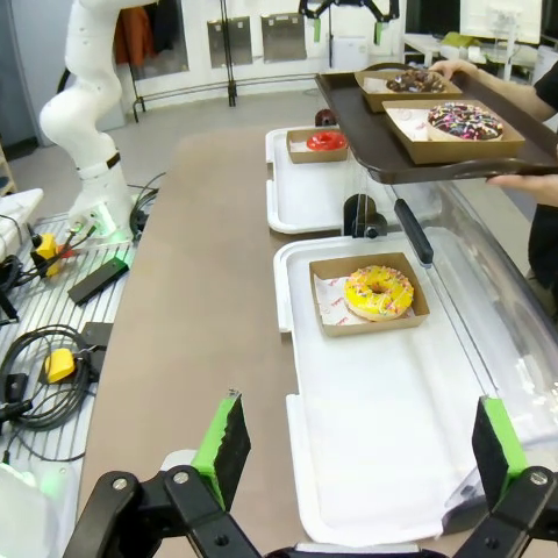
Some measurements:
In photo terms, if a rope tied to the yellow-glazed donut is pulled leftwards, does the yellow-glazed donut move away from the centre or toward the centre? Answer: Toward the centre
Does the left side of the frame lie nearer to the yellow-glazed donut than the right side does? Answer: No
